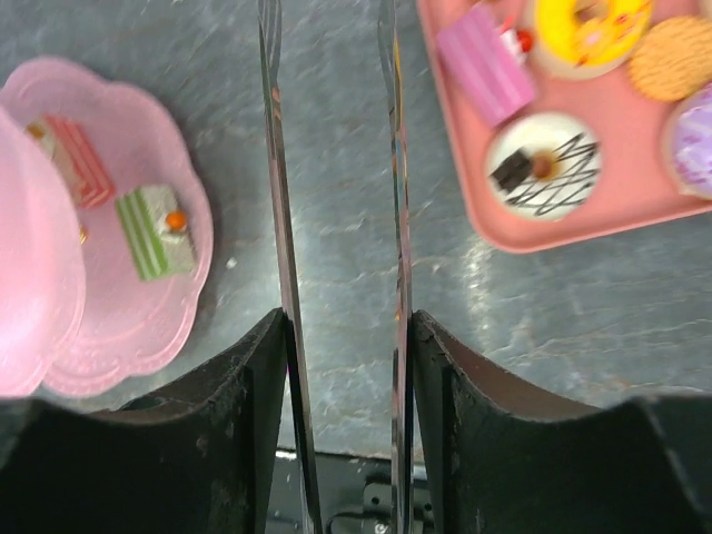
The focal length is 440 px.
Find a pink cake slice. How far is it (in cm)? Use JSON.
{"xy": [487, 71], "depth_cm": 26.0}
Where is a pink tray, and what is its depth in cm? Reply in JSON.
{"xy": [634, 195], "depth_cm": 27.8}
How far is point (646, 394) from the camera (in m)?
0.297
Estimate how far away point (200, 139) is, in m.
0.334
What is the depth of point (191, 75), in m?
0.328
